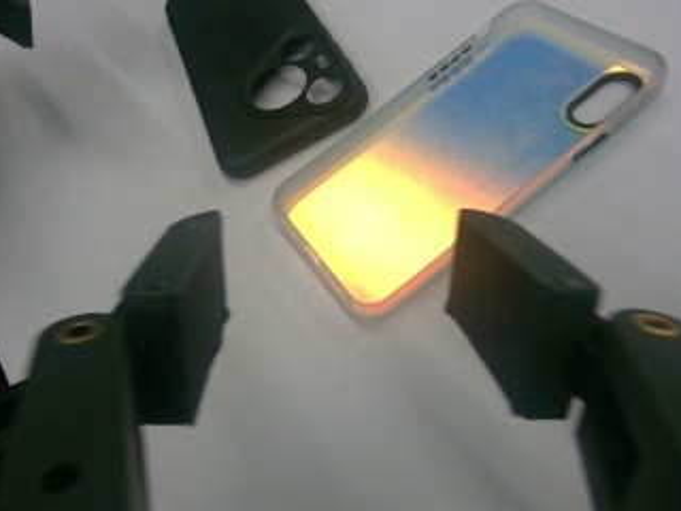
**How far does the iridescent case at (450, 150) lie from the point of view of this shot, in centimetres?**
approx. 19.6 cm

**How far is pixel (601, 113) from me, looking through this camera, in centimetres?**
approx. 18.6 cm

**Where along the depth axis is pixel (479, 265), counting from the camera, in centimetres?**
approx. 9.7 cm

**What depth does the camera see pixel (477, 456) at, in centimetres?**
approx. 14.5 cm

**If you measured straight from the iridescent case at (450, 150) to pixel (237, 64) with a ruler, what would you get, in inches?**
approx. 4.9 in

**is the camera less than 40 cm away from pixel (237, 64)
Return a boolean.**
true

